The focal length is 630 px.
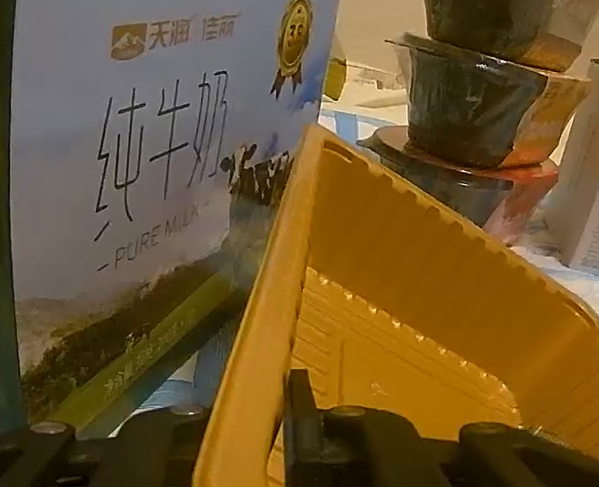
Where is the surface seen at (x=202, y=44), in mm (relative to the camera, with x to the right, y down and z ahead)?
(-37, -77, 232)

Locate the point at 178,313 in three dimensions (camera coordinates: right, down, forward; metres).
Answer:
(-0.057, 0.033, 0.292)

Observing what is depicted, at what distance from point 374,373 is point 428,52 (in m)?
0.26

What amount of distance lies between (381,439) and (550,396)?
26.8cm

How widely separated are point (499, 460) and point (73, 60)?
0.15m

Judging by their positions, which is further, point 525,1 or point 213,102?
point 525,1

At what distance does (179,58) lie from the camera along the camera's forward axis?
0.720 feet

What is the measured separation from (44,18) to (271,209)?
22.5 cm

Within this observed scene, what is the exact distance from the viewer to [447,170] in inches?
17.83

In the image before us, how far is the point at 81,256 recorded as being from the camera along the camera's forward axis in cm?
20.2

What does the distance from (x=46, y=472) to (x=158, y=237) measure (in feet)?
0.57

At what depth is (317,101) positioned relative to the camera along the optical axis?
0.38m

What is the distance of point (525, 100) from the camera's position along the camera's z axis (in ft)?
1.42

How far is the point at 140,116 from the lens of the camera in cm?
20.8

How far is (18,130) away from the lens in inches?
6.11

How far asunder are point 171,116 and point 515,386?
248 millimetres

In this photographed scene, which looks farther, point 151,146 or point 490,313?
point 490,313

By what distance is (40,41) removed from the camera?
15.0cm

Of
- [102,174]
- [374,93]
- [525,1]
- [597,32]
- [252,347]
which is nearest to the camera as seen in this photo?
[252,347]

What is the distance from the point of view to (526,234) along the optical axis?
0.59 m

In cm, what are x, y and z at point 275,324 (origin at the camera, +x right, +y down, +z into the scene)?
(-0.6, 2.0, 15.3)

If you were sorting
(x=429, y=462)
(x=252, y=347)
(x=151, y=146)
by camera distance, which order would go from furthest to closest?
(x=151, y=146) > (x=252, y=347) > (x=429, y=462)

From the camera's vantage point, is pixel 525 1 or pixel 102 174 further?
pixel 525 1
